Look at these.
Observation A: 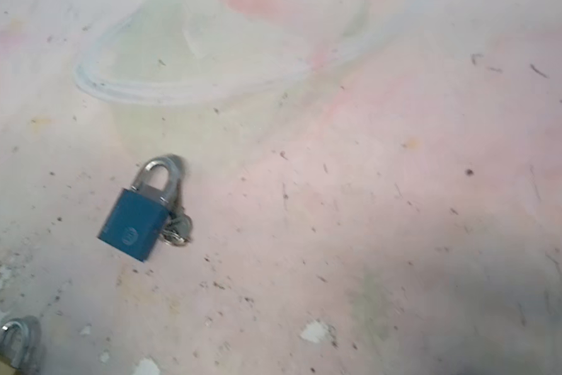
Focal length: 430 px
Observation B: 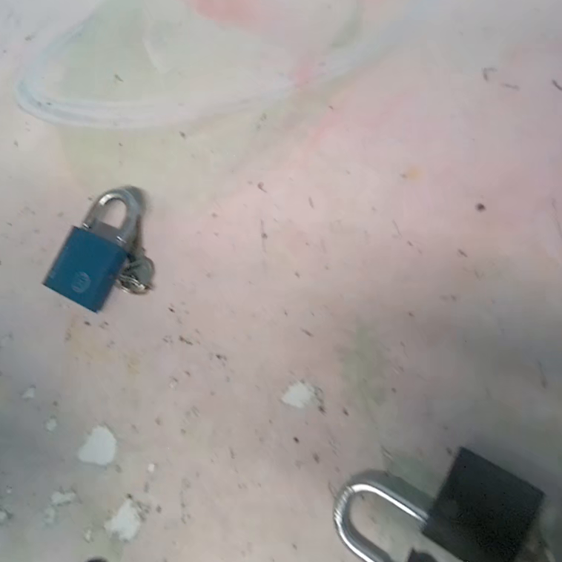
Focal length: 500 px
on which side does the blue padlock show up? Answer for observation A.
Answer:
left
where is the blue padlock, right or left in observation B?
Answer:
left
